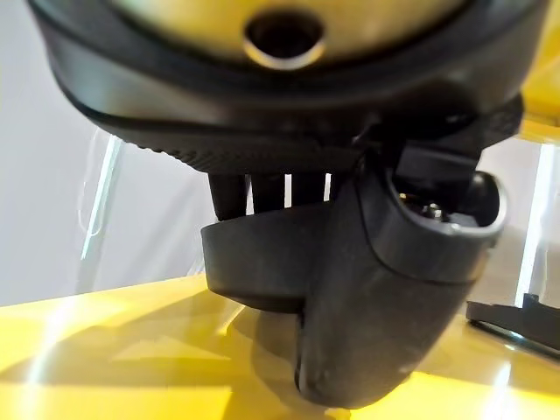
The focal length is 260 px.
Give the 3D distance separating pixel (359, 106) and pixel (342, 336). About 5.7 centimetres
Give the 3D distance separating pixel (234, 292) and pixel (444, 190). About 7.9 centimetres
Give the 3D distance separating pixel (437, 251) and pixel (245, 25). About 5.5 centimetres
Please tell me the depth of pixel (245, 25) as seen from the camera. About 4.1 centimetres
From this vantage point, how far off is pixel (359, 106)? About 5.2 centimetres
